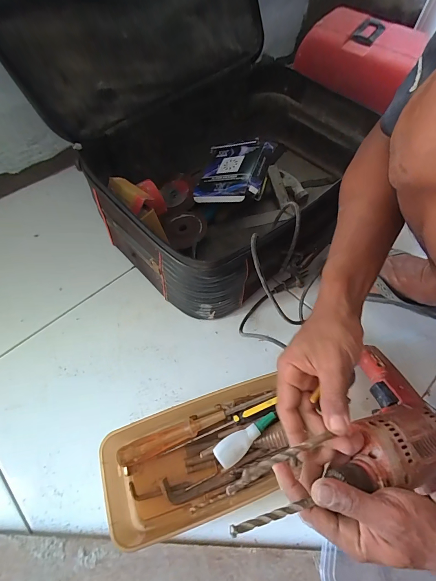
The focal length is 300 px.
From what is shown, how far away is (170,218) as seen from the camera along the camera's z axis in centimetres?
59.7

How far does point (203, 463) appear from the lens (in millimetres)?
394

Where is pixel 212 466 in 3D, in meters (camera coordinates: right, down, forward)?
(-0.007, 0.233, 0.394)

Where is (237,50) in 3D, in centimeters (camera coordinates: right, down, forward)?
(4.0, -49.1, 60.9)

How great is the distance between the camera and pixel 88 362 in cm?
47.4

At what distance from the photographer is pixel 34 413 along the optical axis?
0.430m

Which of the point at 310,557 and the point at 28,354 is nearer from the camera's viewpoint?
the point at 310,557

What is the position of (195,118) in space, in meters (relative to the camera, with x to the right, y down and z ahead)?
(-0.044, -0.338, 0.586)

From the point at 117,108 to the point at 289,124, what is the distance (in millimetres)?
425

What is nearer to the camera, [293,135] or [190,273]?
[190,273]

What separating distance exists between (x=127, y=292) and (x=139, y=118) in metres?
0.299

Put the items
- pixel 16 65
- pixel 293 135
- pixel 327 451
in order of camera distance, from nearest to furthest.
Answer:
pixel 327 451
pixel 16 65
pixel 293 135

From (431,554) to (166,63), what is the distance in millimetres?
708

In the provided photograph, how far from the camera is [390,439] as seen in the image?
1.002 feet

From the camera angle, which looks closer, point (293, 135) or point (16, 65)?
point (16, 65)

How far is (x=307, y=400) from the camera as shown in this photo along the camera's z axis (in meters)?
0.305

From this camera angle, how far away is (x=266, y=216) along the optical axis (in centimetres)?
63.2

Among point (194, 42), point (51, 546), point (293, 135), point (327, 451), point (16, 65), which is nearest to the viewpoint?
point (327, 451)

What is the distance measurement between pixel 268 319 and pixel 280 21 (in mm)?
926

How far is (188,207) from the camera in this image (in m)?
0.593

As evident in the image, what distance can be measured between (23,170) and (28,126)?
10.3cm

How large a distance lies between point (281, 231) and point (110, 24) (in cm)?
39.7

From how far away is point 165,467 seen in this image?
39.5cm
